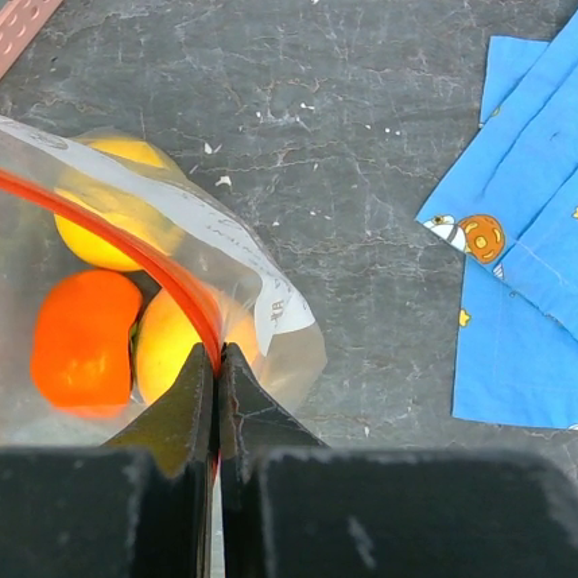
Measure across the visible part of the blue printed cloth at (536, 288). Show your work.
Physical size ≈ 26.4 cm
Edge pixels: (536, 42), (536, 426)
Size in the image = 426 - 42 = 384 px
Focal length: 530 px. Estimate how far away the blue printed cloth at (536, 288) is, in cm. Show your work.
Distance = focal length * physical size / size in the image = 530 * 26.4 / 384 = 36.4 cm
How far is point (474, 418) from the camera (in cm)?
35.9
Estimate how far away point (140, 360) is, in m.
0.286
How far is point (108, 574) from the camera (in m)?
0.030
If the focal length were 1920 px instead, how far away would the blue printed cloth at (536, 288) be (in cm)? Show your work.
Distance = focal length * physical size / size in the image = 1920 * 26.4 / 384 = 132.0 cm
